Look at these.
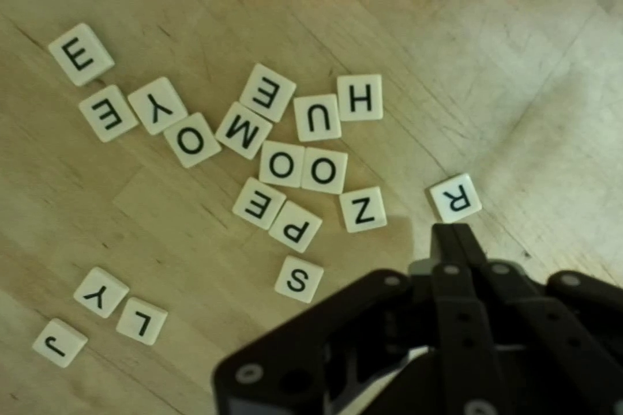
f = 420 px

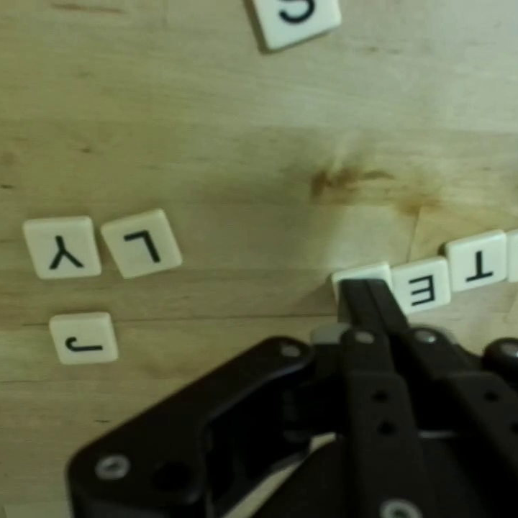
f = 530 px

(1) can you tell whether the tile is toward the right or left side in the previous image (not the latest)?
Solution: left
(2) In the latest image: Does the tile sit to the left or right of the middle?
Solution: left
